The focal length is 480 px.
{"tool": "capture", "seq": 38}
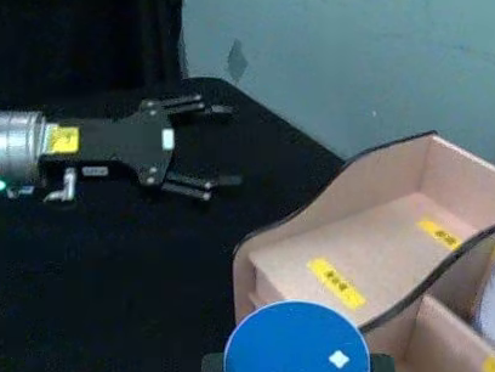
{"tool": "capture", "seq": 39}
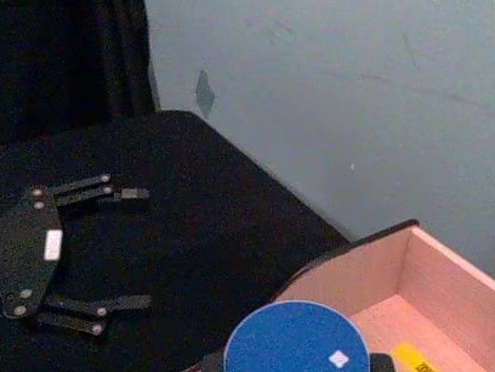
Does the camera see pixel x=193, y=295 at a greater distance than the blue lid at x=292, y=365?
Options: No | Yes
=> Yes
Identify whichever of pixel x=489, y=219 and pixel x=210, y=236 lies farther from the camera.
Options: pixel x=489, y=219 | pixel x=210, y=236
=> pixel x=210, y=236
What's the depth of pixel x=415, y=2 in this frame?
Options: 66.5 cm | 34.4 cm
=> 34.4 cm
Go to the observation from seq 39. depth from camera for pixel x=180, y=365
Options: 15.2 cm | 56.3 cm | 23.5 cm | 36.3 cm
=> 36.3 cm
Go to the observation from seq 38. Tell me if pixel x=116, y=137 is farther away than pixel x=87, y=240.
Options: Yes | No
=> No
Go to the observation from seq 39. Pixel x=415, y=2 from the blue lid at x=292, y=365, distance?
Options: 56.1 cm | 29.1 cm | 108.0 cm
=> 29.1 cm
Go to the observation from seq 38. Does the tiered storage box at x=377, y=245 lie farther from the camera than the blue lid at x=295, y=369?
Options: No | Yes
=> Yes
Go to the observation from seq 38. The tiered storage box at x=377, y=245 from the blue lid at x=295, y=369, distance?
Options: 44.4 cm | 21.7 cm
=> 21.7 cm
